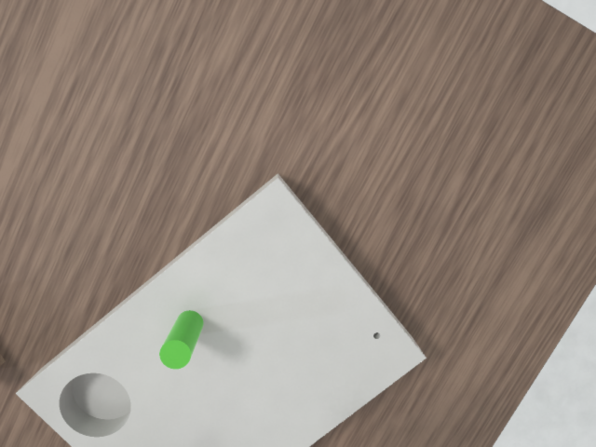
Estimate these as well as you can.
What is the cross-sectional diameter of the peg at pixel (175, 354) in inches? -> about 0.6 inches
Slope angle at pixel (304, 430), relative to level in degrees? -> about 0°
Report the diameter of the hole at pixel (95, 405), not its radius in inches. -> about 1.6 inches
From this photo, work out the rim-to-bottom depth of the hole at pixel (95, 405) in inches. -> about 0.7 inches
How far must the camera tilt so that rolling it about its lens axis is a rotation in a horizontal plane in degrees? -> about 11°
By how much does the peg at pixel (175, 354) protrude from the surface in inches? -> about 1.5 inches
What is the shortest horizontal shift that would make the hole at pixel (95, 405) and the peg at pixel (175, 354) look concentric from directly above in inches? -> about 3.0 inches
